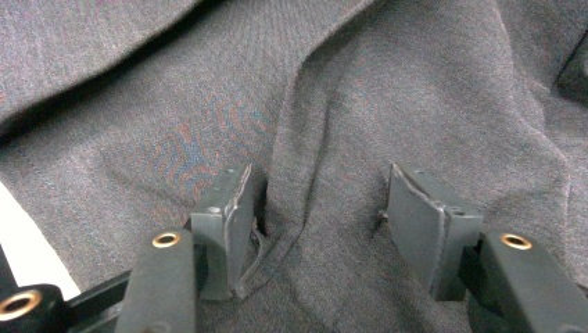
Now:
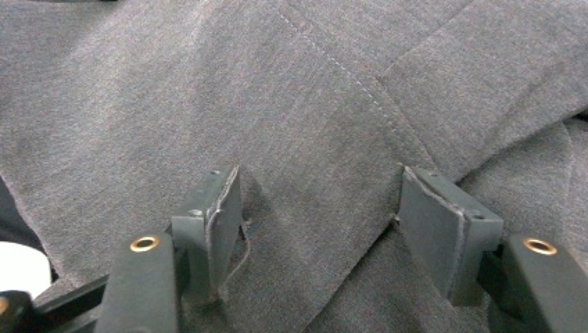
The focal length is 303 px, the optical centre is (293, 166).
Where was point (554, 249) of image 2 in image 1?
on the gripper
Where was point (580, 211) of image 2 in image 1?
out of view
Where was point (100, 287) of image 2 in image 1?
on the gripper
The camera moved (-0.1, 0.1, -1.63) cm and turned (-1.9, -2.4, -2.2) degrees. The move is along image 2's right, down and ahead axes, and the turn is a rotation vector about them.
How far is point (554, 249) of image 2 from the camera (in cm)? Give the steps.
In image 1: it moves with the camera, so can't triangulate
Depth by eye ≈ 6.1 cm
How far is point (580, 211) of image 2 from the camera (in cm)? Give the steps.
In image 1: out of view, so can't triangulate
Depth by eye ≈ 9.5 cm
